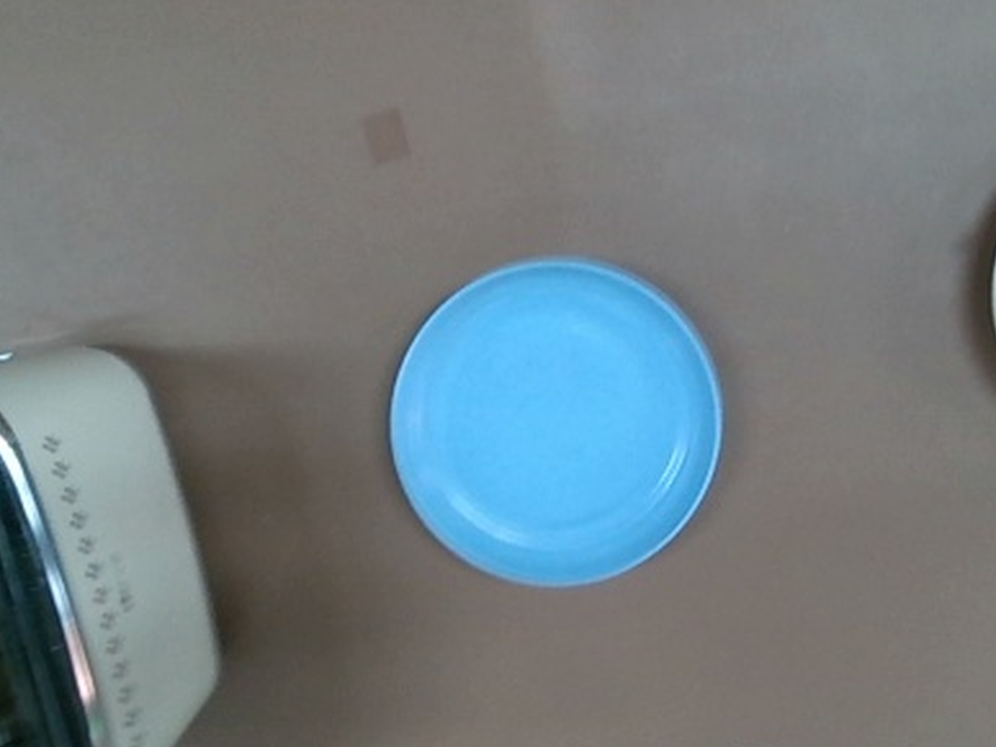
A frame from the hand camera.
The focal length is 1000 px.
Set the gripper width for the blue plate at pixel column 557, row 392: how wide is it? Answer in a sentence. The physical width of the blue plate at pixel column 557, row 392 comes out to 19.9cm.
